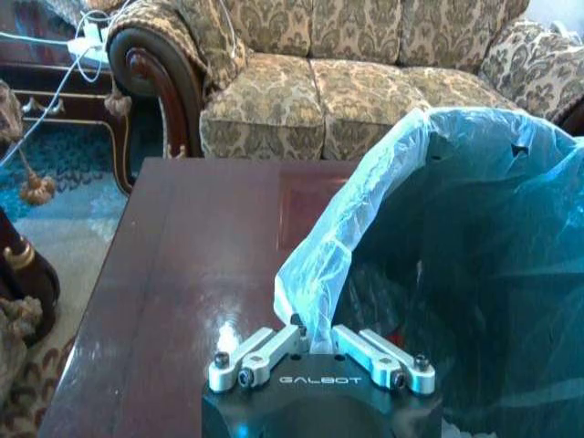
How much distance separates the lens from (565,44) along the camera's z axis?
1455 mm

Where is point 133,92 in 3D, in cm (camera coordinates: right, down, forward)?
(-64.0, -38.1, 117.0)

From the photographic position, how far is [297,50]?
163.8 centimetres

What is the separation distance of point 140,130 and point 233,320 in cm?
109.6

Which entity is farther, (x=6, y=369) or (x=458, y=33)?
(x=458, y=33)

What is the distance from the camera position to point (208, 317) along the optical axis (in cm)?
54.6

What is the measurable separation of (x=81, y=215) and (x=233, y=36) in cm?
95.5

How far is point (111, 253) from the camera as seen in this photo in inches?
24.66

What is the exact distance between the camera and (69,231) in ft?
4.40

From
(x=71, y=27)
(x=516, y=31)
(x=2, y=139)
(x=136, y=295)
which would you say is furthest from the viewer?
(x=516, y=31)

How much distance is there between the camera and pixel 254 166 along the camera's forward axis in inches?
33.52

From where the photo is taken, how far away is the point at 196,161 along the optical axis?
0.87 m

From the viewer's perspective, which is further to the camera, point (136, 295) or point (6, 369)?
point (6, 369)

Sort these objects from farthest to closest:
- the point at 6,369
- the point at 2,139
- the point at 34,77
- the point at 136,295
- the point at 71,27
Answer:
the point at 71,27 → the point at 34,77 → the point at 6,369 → the point at 2,139 → the point at 136,295

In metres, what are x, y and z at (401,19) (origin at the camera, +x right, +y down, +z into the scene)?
(0.600, -0.851, 1.667)

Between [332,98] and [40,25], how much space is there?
1407 mm

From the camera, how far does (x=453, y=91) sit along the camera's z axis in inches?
60.16

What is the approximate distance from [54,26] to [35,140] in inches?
20.92

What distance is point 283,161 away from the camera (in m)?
0.91

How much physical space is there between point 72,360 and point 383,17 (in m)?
1.77

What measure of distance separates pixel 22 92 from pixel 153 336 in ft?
4.07

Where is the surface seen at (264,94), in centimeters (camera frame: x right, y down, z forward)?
(-13.5, -40.8, 127.7)

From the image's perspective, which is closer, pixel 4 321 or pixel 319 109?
pixel 4 321
